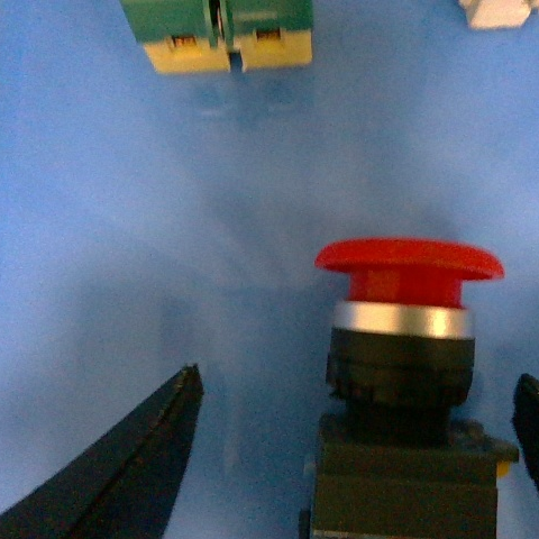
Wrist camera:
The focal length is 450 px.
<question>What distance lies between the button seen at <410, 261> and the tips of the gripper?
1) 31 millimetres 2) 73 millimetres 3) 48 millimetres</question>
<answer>1)</answer>
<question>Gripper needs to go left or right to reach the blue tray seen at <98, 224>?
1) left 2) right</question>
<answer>1)</answer>
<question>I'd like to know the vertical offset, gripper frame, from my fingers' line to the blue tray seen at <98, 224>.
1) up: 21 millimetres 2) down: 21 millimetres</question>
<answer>1)</answer>
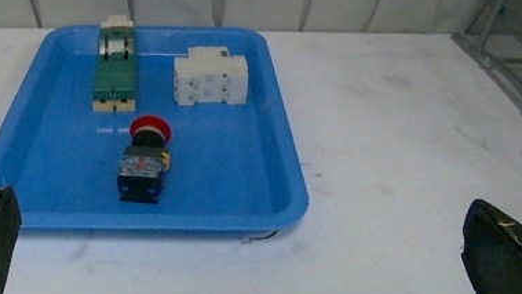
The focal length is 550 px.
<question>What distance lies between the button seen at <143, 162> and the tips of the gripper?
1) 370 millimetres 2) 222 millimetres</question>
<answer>1)</answer>
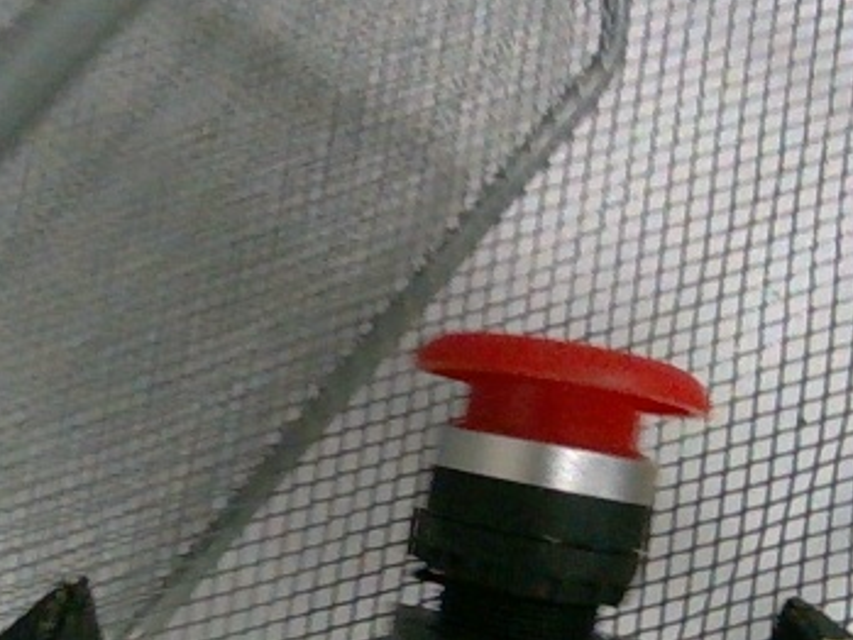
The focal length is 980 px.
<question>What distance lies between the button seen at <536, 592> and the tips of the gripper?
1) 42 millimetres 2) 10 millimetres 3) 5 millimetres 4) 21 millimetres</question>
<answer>4)</answer>
